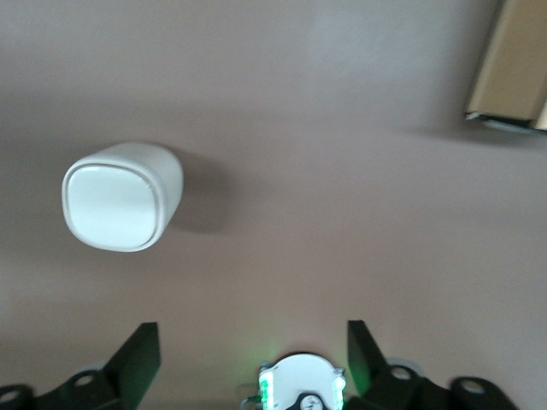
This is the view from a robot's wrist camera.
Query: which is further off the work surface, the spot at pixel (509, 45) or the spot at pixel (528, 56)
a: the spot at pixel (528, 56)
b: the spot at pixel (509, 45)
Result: a
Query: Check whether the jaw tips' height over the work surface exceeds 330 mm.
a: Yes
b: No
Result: a
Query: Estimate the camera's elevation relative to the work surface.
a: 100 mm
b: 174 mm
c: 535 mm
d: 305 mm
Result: c
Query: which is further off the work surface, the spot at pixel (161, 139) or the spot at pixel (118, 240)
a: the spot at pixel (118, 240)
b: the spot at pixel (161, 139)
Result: a
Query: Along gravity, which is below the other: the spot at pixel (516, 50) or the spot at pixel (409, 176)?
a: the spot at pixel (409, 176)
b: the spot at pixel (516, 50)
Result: a
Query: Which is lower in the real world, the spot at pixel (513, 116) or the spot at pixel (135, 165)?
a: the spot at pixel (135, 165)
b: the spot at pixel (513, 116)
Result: b
